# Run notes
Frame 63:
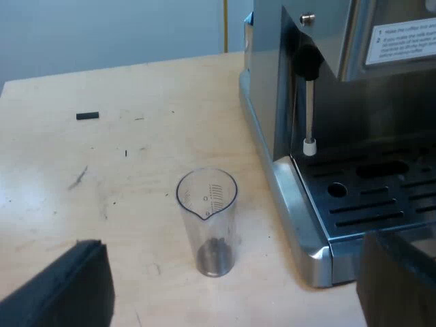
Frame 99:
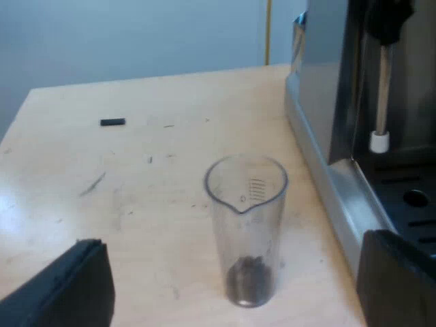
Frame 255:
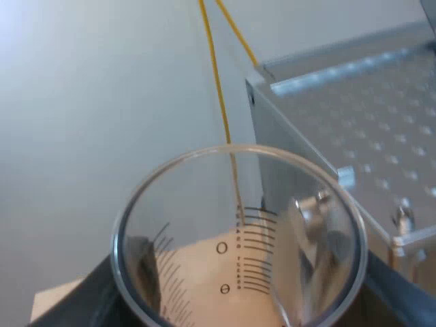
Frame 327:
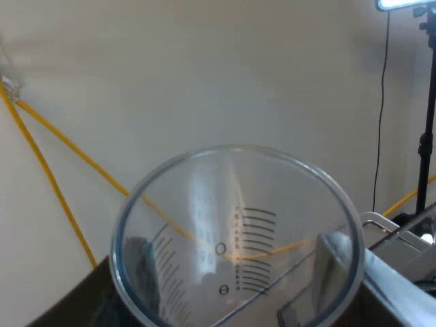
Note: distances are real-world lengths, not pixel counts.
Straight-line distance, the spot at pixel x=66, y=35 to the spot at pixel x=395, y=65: 73.7 cm.
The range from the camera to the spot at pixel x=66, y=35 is 73.4 cm.
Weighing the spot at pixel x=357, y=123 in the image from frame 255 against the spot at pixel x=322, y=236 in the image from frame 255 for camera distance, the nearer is the spot at pixel x=322, y=236 in the image from frame 255.
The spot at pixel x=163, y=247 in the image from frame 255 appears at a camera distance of 11.2 cm.
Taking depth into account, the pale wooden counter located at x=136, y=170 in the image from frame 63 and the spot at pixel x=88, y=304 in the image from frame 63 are 42.4 cm apart.
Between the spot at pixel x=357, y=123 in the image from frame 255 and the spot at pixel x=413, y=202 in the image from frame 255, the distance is 9.4 cm.
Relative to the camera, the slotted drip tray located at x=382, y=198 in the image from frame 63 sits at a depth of 40.1 cm.
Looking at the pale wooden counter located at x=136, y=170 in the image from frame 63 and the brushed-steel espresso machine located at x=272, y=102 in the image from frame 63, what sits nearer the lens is the brushed-steel espresso machine.
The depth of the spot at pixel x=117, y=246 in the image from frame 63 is 44.3 cm.
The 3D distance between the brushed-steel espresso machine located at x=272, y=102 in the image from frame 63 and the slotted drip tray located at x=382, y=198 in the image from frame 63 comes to 14.1 cm.
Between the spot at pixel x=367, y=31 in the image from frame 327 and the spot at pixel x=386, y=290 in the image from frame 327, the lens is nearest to the spot at pixel x=386, y=290 in the image from frame 327.
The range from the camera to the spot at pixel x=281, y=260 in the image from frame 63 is 42.3 cm.
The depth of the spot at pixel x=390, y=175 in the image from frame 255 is 23.9 cm.
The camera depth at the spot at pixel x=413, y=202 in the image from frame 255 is 21.6 cm.
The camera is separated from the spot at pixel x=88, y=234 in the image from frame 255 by 113.8 cm.
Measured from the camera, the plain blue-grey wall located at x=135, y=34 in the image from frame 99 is 100.2 cm away.
